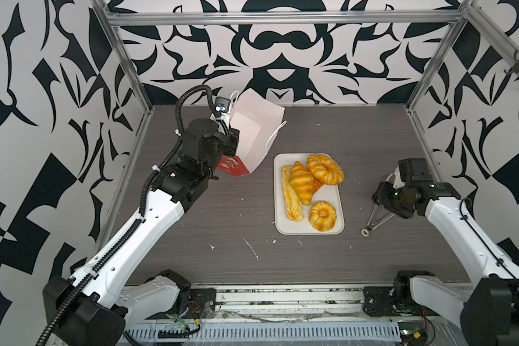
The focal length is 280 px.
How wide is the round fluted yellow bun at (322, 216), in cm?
8.7
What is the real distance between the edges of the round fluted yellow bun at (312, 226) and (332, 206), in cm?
9.1
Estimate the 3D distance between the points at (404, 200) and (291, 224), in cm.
34.7
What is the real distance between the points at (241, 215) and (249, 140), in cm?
25.8
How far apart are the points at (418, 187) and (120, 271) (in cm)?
59.2
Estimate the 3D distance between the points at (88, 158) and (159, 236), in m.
0.56
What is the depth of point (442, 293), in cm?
54.7
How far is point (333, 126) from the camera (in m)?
1.20
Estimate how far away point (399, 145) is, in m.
1.11
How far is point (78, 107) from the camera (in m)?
0.83
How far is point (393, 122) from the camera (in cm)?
119.9
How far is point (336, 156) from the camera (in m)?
1.06
